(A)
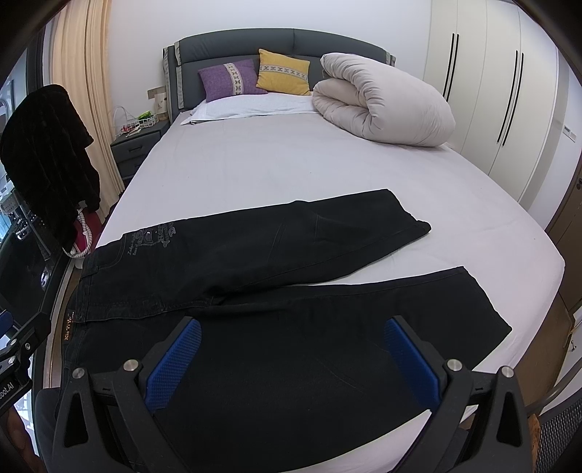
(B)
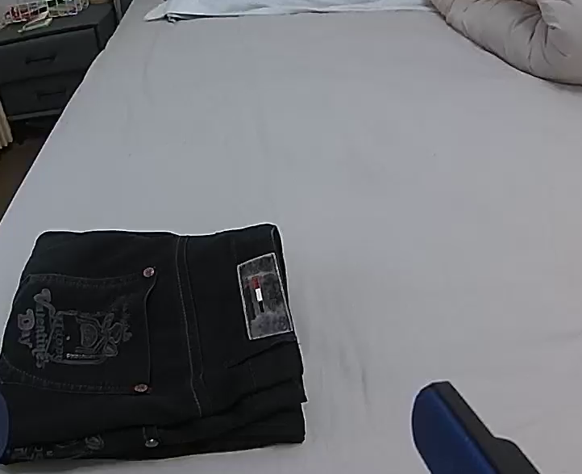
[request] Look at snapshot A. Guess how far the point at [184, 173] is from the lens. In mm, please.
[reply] 649 mm
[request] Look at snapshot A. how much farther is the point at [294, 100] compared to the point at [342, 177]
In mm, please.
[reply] 558 mm
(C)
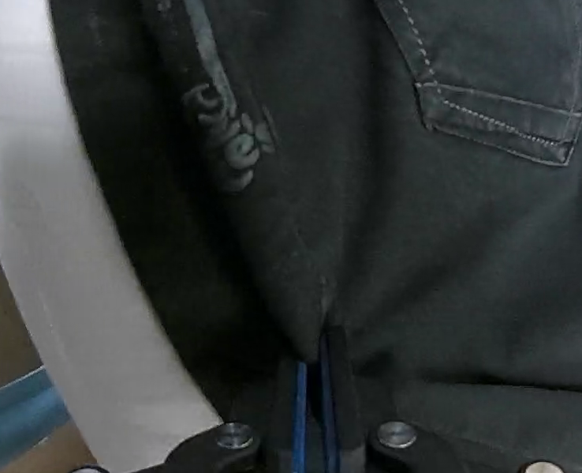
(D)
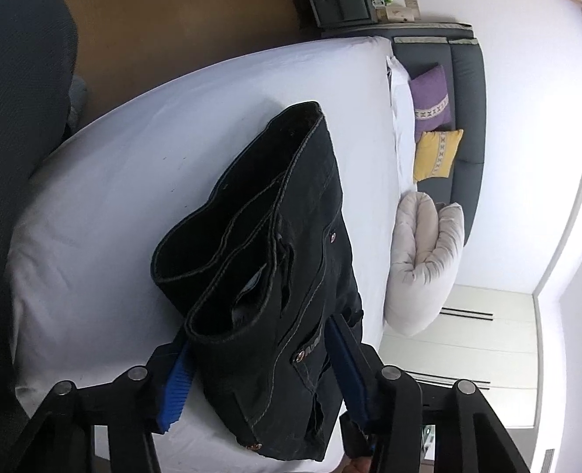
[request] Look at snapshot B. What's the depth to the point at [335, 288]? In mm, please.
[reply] 478 mm
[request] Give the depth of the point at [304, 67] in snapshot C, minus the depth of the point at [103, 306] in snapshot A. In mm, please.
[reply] -151 mm
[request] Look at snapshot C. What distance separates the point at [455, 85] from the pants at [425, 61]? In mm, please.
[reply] 12 mm
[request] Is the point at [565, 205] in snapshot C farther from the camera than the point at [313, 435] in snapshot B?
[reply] no
